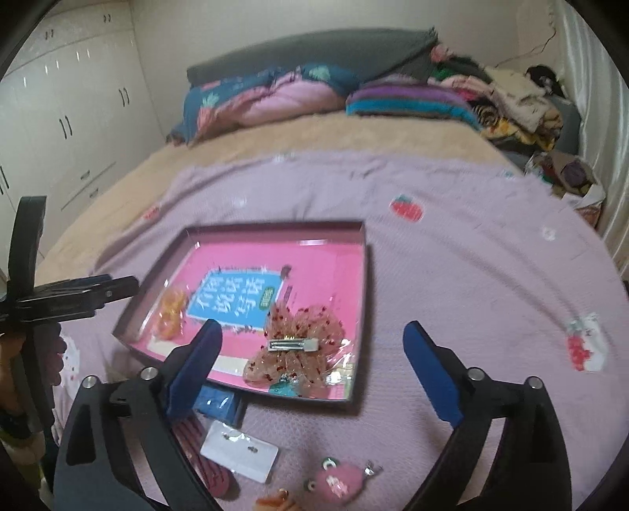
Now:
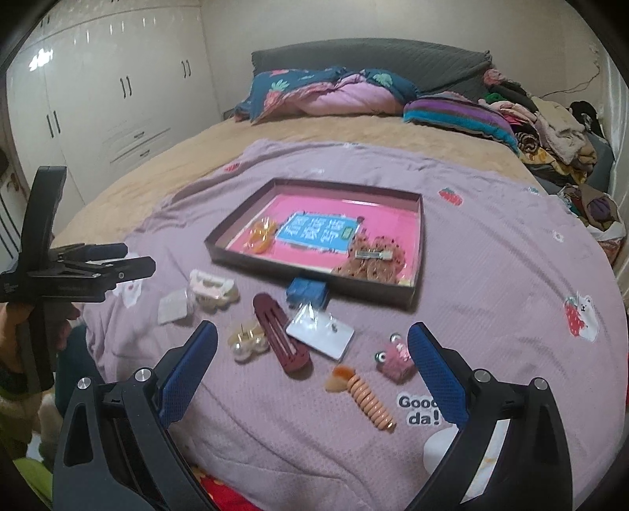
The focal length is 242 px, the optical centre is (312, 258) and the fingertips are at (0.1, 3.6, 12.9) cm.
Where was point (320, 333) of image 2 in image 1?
[238, 454]
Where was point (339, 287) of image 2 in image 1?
[254, 395]
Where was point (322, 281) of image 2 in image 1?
[231, 391]
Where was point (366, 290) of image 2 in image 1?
[288, 399]
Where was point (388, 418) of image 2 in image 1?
out of view
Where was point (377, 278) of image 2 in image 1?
[298, 382]
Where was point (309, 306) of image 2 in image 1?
[220, 422]
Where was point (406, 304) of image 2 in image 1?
[344, 406]
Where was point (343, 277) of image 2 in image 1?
[253, 386]
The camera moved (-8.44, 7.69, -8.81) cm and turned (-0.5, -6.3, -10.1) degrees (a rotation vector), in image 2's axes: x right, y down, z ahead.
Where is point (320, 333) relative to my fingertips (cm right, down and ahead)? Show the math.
In image 1: (238, 454)
Lens distortion: too large to triangulate
Depth ≈ 24.5 cm
Right of the camera ≈ 0.8 cm
Down from the camera ≈ 7.8 cm
From the fingertips = (right, down, depth) - fingertips = (0.8, 7.8, 24.5) - (0.1, 3.6, 12.9) = (0.7, 4.2, 11.6) cm
Would the fingertips close on that exact spot? no
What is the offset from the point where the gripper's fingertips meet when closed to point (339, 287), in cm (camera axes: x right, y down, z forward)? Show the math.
In image 1: (254, 395)
Lens distortion: too large to triangulate
Depth ≈ 28.0 cm
Right of the camera = (x - centre x) · depth / focal length = (339 - 312) · 28.0 / 242 = 3.1 cm
Down from the camera = (y - centre y) · depth / focal length = (287 - 258) · 28.0 / 242 = 3.4 cm
From the fingertips = (right, down, depth) - fingertips = (3.1, 3.4, 28.0) - (0.1, 3.6, 12.9) = (3.0, -0.2, 15.1) cm
Would the fingertips close on that exact spot? no
